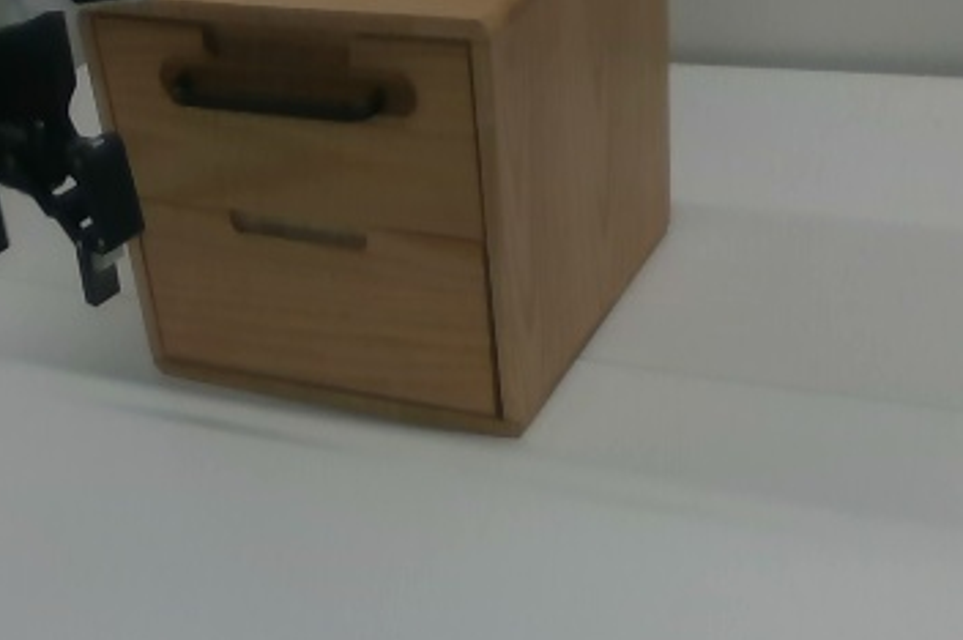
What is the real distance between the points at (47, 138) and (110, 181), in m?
0.040
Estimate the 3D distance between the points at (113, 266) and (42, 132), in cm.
8.6
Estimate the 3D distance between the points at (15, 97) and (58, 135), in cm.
3.6
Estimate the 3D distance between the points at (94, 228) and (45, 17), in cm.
11.1
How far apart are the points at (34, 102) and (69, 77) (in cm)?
2.9
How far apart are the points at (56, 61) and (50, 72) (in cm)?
0.7
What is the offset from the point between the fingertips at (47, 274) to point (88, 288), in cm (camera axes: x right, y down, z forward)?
3.0, 1.1, -4.0
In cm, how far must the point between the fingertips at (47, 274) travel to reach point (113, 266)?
6.0
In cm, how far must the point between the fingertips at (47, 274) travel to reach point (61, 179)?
7.6
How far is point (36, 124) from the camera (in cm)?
87.2
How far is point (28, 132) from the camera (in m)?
0.879
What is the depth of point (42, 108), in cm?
86.5
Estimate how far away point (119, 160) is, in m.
0.875
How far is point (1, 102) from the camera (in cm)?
85.4
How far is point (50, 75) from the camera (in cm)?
86.0
